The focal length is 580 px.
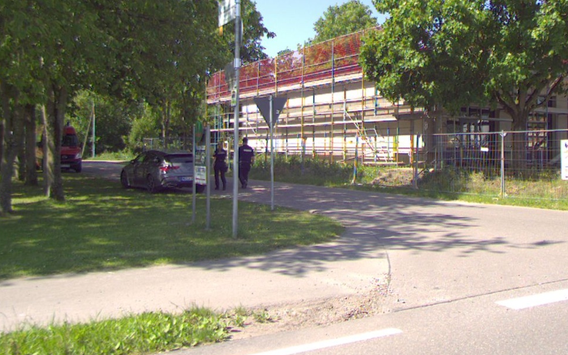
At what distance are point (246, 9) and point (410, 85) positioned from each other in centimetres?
905

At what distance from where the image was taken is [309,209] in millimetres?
13189

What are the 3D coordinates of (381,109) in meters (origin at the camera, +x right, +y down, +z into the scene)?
(4.78, -3.22, 28.15)

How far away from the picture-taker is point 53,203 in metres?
14.9

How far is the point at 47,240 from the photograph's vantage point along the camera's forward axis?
8.97 m

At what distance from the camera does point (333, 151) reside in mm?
31852

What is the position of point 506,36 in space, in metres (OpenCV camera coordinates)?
(7.04, -4.28, 17.89)

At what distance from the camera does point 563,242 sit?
28.4ft

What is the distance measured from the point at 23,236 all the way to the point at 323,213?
19.1 feet

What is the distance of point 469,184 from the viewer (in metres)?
18.0

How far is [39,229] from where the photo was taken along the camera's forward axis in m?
10.6

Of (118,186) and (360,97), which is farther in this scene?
(360,97)

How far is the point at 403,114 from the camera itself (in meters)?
24.5

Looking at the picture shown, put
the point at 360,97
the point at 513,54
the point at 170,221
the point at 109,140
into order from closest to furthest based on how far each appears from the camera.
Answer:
the point at 170,221
the point at 513,54
the point at 360,97
the point at 109,140

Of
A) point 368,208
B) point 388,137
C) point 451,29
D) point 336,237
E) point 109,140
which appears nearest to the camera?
point 336,237

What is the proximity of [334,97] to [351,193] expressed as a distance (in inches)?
596

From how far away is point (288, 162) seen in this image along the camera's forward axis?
29.0m

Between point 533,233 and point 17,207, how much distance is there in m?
11.3

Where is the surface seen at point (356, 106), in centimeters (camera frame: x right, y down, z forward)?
(368, -346, 2919)

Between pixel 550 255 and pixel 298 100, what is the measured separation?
2803 centimetres

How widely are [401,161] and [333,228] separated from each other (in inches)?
612

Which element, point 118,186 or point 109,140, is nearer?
point 118,186

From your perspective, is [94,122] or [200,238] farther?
[94,122]
